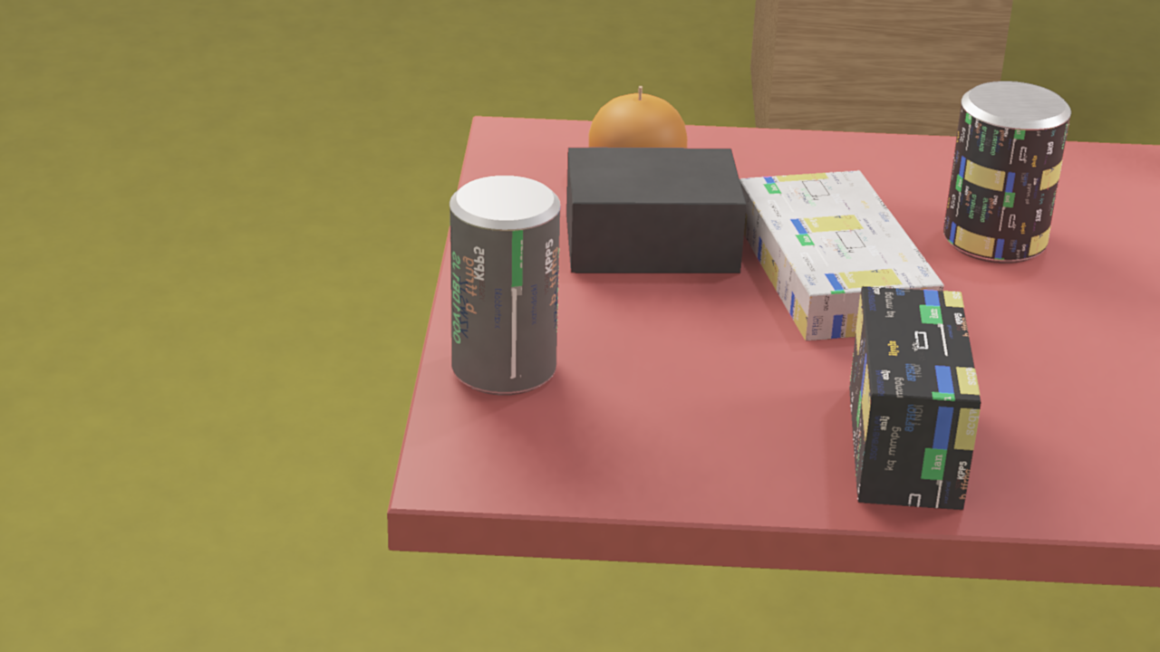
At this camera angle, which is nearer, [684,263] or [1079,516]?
[1079,516]

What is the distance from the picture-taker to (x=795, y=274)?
123.1 centimetres

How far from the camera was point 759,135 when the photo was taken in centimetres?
149.2

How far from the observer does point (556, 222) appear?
3.658 feet

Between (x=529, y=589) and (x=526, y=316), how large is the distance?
105.2cm

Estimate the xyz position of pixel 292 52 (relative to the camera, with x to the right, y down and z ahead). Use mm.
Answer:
(-529, -504, 3450)

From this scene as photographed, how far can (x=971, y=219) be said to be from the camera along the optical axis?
1309 millimetres

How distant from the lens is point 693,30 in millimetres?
3594

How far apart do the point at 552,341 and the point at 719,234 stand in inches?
7.18

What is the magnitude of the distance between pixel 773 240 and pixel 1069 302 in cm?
20.6

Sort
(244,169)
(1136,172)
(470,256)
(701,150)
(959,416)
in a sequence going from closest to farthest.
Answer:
(959,416) < (470,256) < (701,150) < (1136,172) < (244,169)

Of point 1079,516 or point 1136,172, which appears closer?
point 1079,516

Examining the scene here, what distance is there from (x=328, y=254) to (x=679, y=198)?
5.198 feet

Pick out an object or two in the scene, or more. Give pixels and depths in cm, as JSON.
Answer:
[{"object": "can", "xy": [504, 284], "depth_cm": 111.2}]

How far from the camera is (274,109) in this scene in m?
3.233

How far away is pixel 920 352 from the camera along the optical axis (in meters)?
1.070

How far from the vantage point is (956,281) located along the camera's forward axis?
129.6 cm

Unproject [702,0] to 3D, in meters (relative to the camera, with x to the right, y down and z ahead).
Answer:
(0.244, -0.648, 3.731)
